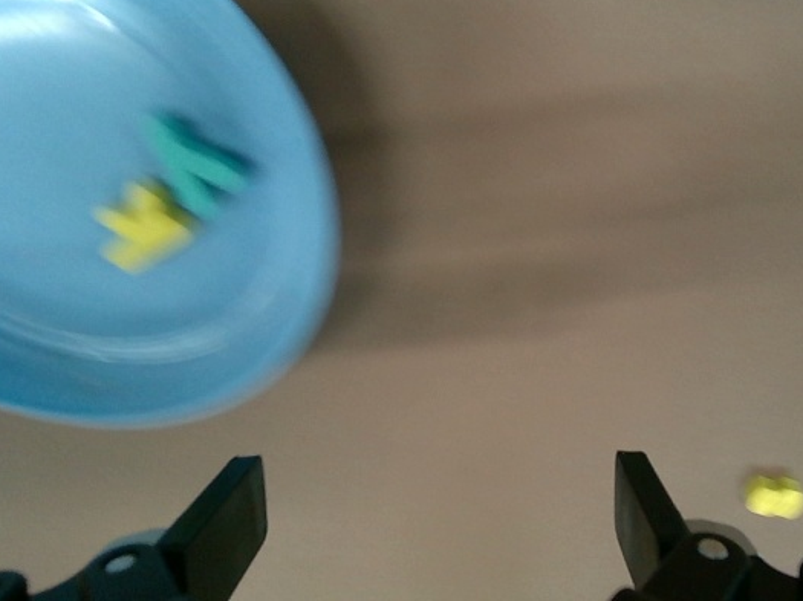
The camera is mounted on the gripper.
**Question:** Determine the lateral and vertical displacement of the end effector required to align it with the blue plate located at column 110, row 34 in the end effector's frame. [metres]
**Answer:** left: 0.11 m, up: 0.12 m

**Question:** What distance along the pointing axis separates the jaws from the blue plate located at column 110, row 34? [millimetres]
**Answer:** 31 mm

